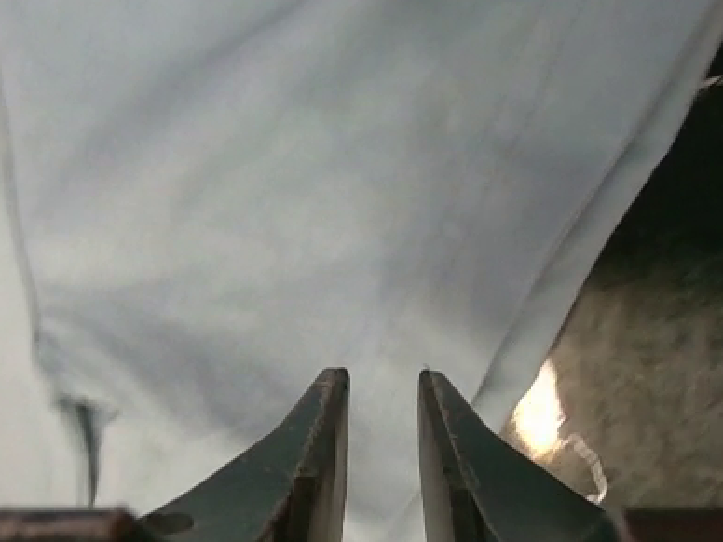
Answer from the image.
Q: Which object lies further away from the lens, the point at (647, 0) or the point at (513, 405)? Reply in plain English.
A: The point at (513, 405) is farther.
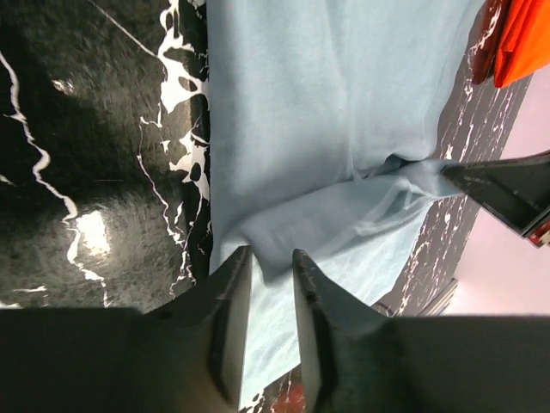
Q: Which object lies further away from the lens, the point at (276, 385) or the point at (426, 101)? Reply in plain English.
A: The point at (276, 385) is farther.
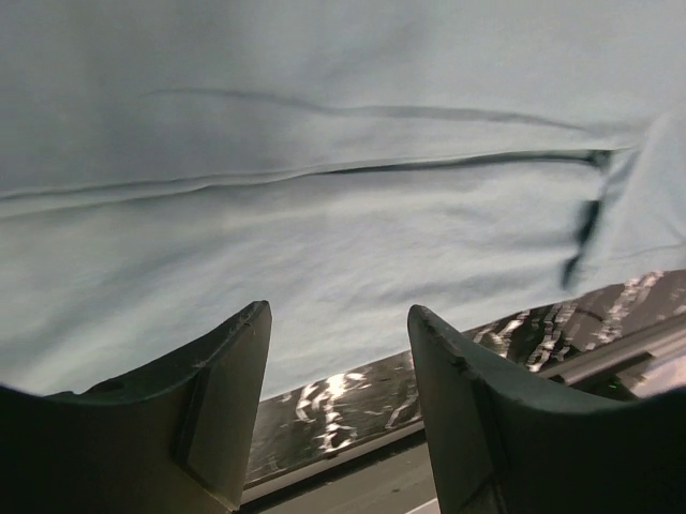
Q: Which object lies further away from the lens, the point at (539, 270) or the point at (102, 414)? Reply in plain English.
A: The point at (539, 270) is farther.
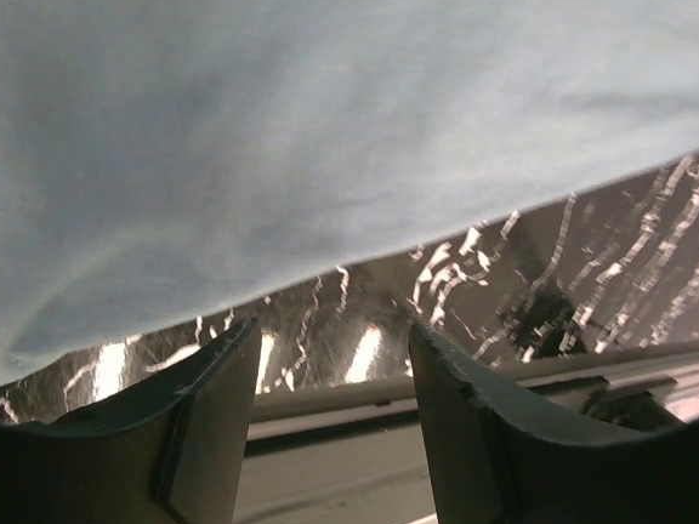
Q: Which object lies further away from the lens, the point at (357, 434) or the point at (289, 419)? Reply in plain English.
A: The point at (357, 434) is farther.
